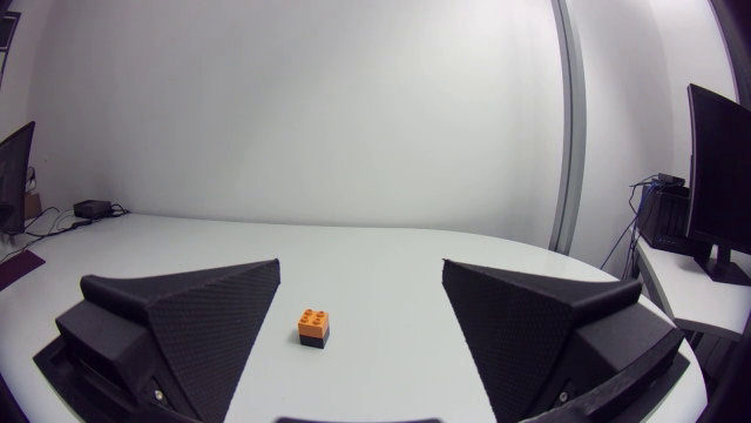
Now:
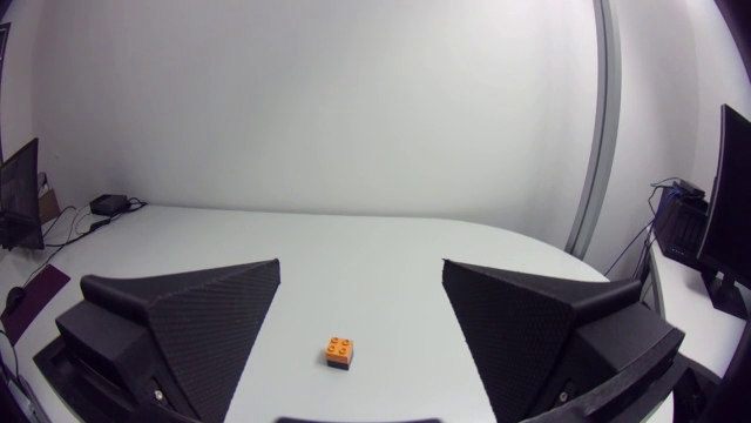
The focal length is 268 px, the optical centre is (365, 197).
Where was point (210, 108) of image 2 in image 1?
[202, 118]
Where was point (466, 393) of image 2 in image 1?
[461, 367]
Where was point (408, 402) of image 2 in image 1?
[395, 378]
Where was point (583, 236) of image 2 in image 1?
[566, 231]
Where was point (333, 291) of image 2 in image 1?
[312, 281]
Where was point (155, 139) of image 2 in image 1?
[146, 146]
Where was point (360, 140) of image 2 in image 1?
[342, 150]
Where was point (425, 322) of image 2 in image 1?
[408, 305]
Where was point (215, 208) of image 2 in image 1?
[198, 218]
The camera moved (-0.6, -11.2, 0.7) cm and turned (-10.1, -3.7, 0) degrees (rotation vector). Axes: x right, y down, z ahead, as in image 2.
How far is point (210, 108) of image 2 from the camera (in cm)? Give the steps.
Same point in image 1: (202, 118)
Lens distortion: too large to triangulate
Depth ≈ 70.7 cm
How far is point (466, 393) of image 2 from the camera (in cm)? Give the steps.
Same point in image 1: (461, 367)
Lens distortion: too large to triangulate
Depth ≈ 27.5 cm
